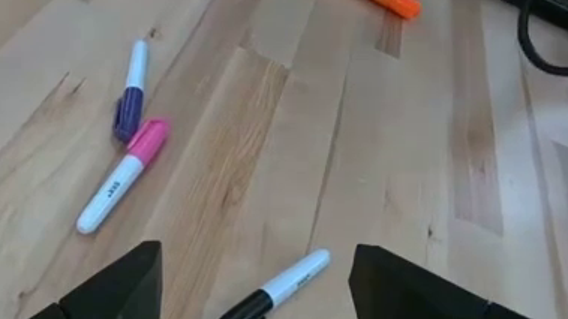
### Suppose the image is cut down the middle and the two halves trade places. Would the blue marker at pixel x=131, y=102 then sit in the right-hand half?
Yes

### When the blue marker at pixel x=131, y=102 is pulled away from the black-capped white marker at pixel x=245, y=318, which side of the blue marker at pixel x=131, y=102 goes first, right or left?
Left

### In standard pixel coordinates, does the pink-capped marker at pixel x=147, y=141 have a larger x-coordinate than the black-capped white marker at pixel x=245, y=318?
No

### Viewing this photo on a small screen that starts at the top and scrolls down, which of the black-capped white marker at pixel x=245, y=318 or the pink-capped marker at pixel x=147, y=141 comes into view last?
The black-capped white marker

